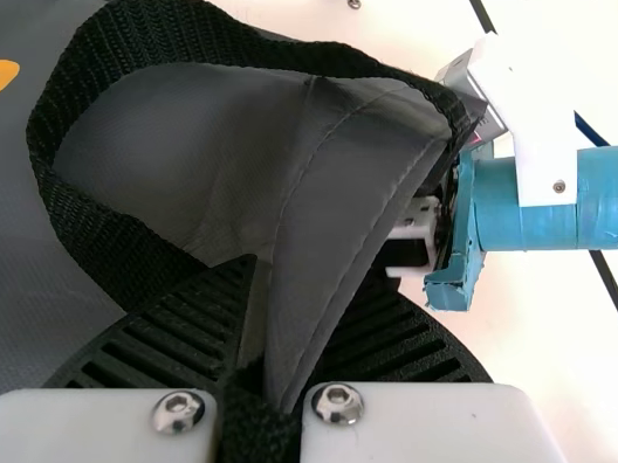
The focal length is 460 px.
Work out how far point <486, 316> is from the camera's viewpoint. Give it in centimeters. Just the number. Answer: 39.8
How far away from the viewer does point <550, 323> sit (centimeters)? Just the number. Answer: 41.5
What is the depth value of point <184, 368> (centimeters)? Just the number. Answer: 8.5
